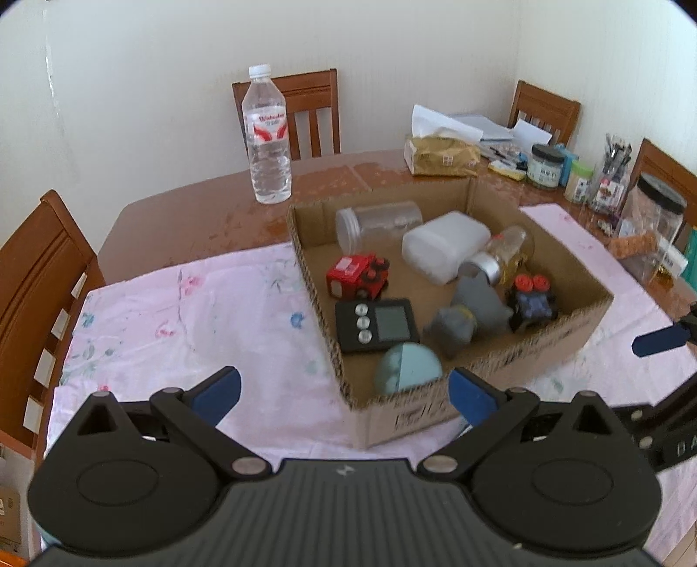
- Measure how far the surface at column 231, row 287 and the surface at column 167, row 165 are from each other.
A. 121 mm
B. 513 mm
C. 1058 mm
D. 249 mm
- C.
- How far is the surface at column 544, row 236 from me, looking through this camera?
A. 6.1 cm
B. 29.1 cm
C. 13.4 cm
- B.
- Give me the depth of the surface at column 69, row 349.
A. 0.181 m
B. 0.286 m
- B.
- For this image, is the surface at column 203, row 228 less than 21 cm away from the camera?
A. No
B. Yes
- A.
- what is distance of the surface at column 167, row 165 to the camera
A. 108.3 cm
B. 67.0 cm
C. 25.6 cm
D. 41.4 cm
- A.
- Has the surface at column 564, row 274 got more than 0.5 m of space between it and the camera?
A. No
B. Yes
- A.
